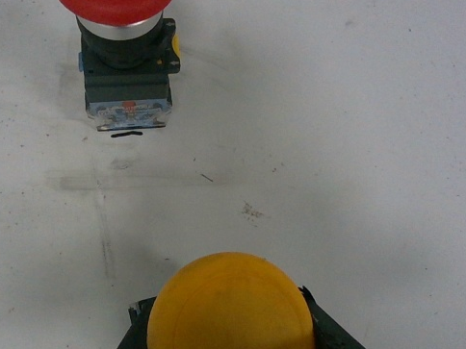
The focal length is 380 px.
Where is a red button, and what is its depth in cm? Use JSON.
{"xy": [116, 5], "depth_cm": 10.9}
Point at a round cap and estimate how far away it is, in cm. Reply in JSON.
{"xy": [232, 343], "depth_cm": 8.1}
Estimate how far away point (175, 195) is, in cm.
17.2
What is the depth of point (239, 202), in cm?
17.3
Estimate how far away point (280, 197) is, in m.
0.17
